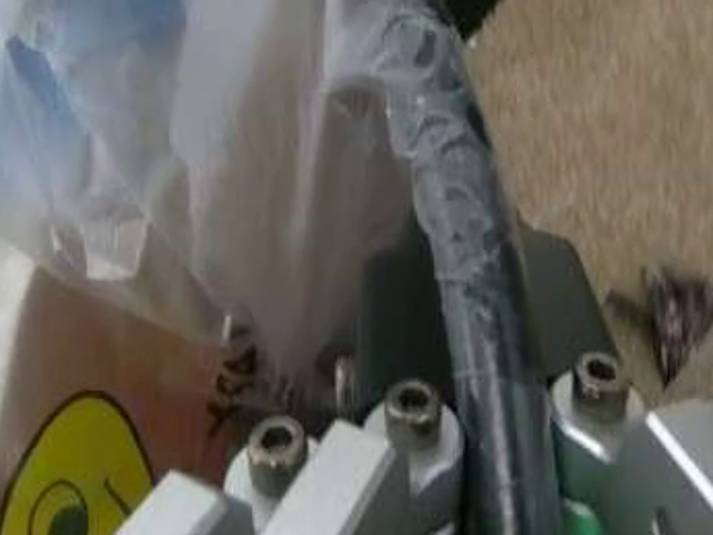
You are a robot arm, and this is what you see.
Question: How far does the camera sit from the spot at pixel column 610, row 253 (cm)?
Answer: 38.1

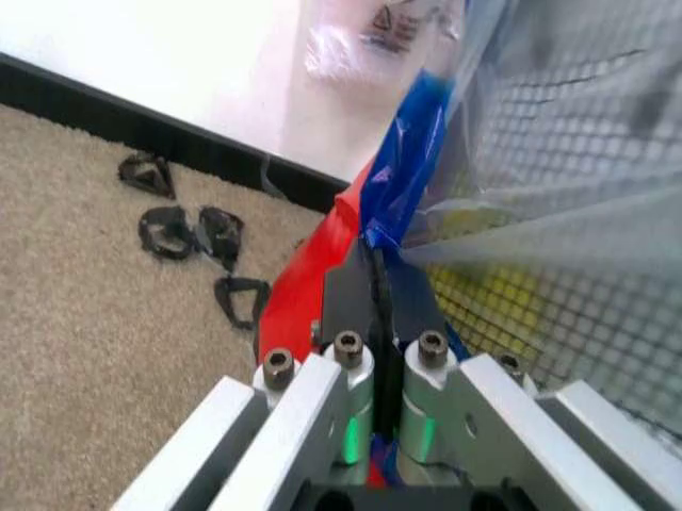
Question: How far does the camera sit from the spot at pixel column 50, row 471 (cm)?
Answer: 25.6

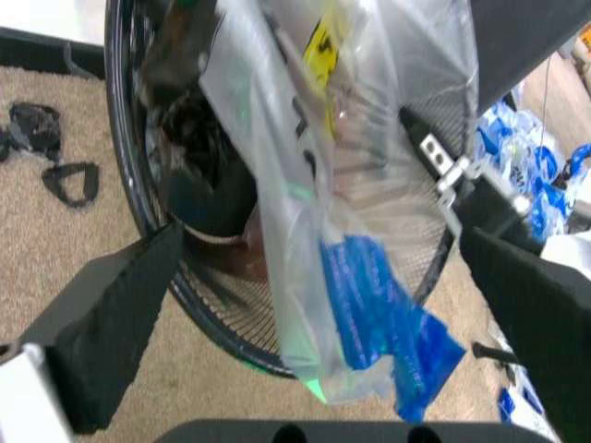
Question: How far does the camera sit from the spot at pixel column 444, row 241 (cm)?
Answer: 22.0

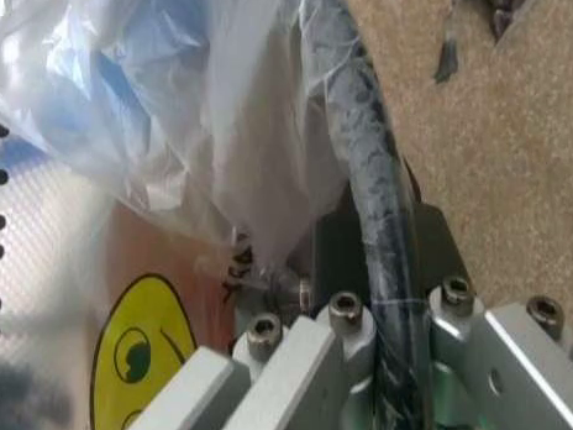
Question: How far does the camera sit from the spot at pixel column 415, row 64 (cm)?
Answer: 34.1

